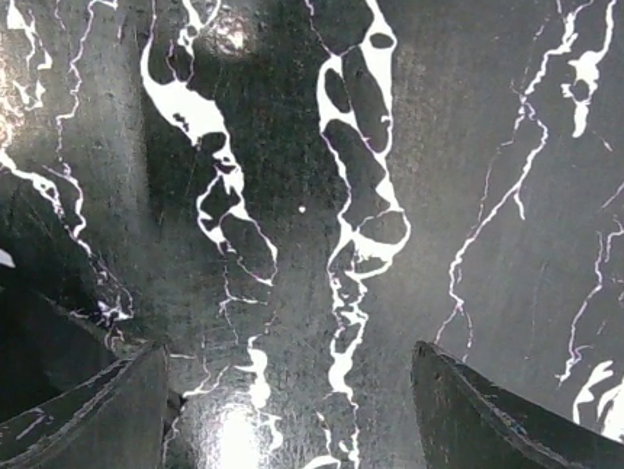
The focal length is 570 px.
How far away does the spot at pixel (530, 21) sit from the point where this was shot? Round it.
Approx. 18 cm.

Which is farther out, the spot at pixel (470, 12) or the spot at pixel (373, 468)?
The spot at pixel (373, 468).

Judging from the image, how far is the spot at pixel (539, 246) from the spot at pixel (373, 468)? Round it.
Approx. 12 cm.

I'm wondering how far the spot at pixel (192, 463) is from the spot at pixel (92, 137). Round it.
Approx. 15 cm.

